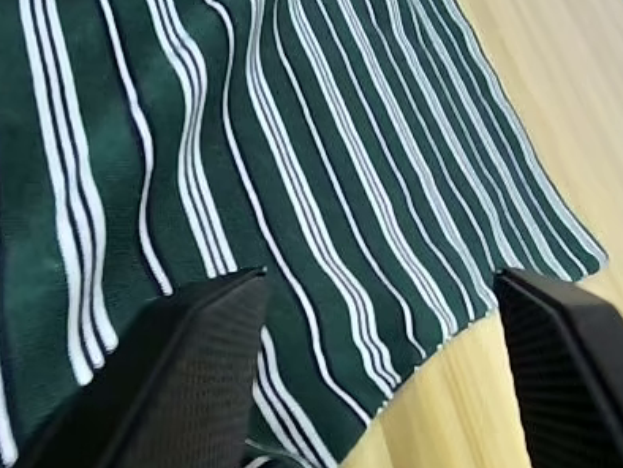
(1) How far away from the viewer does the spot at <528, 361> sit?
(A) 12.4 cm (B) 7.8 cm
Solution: (B) 7.8 cm
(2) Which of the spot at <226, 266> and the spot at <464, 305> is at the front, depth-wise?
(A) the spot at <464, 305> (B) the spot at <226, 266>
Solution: (B) the spot at <226, 266>
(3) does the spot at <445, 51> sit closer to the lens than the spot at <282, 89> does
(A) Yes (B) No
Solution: (B) No
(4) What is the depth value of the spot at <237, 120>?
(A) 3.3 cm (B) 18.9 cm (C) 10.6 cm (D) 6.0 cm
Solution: (B) 18.9 cm
